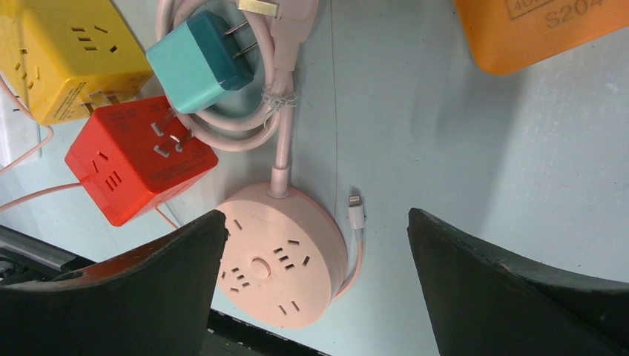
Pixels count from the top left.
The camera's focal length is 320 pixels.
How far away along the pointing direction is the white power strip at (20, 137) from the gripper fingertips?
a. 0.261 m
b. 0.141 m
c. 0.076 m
b. 0.141 m
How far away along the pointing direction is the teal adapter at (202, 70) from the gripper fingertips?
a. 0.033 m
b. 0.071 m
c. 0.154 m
b. 0.071 m
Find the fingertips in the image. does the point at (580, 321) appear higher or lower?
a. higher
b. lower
b. lower
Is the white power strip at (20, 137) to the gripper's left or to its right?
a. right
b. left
b. left
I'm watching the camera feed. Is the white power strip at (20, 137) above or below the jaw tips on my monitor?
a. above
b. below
a. above
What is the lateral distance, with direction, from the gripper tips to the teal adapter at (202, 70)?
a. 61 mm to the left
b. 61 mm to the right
a. 61 mm to the left
